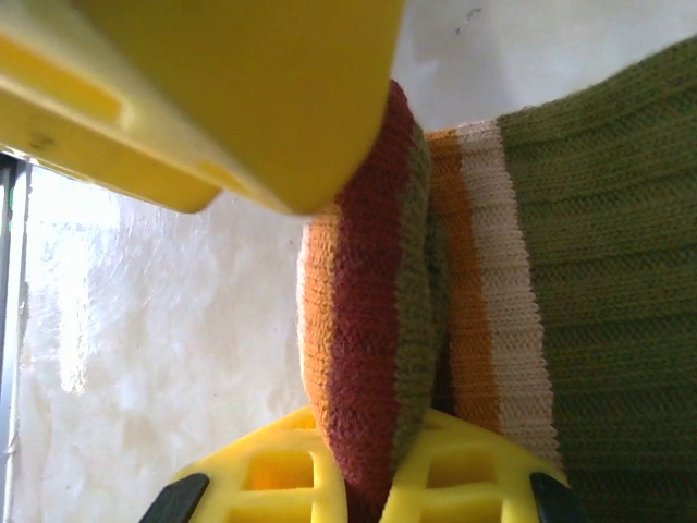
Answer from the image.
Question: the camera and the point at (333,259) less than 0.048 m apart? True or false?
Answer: false

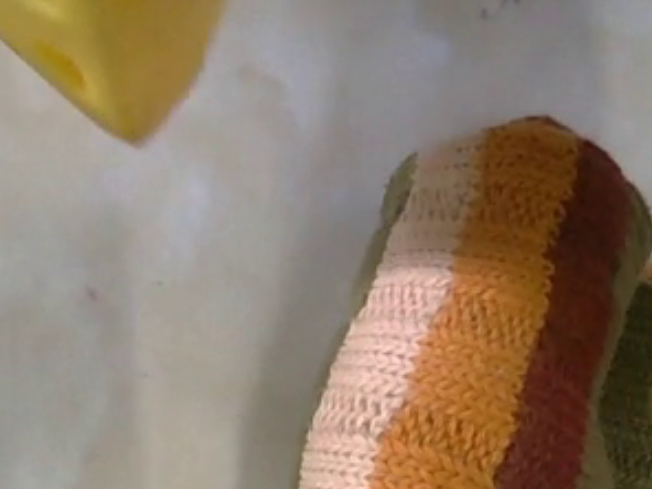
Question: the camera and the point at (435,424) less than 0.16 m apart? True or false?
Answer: true

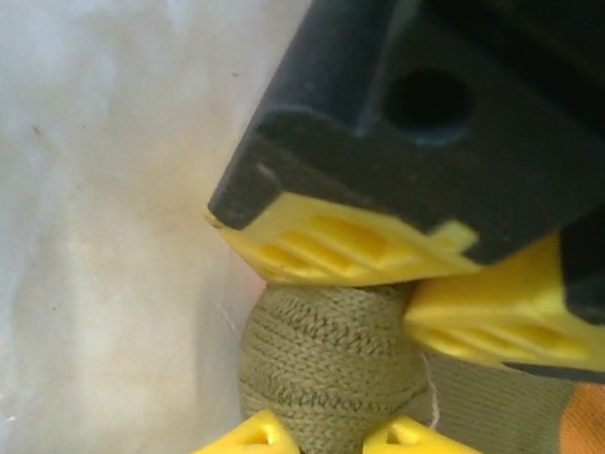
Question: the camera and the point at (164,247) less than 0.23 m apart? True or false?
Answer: true

